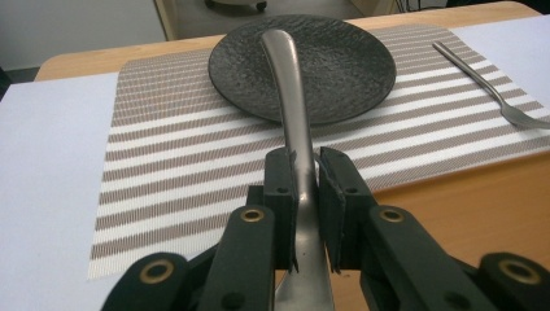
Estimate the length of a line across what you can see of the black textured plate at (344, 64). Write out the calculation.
True size ≈ 20.2 cm
Opposite edges: (208, 62), (394, 75)
Size in the image = √((394 − 208)² + (75 − 62)²) = 186 px
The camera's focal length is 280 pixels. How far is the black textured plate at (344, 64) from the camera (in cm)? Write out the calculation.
Distance = focal length × true size ÷ size in the image = 280 × 20.2 ÷ 186 = 30.4 cm
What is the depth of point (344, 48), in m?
0.348
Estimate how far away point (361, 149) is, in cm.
26.2
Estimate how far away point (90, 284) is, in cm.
18.9
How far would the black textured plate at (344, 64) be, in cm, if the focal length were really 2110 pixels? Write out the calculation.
Distance = focal length × true size ÷ size in the image = 2110 × 20.2 ÷ 186 = 229.2 cm
